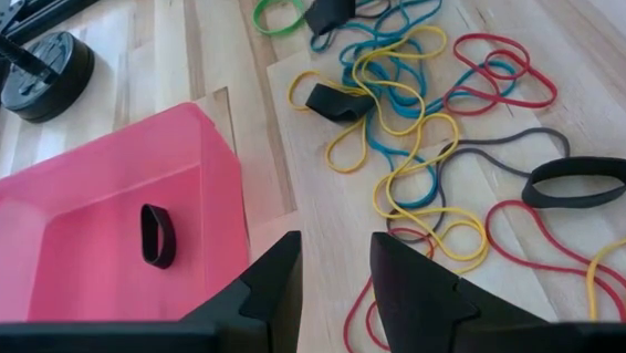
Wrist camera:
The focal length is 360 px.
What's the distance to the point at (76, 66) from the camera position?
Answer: 0.437 meters.
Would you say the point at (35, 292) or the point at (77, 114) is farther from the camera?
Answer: The point at (77, 114).
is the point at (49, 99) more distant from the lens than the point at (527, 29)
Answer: Yes.
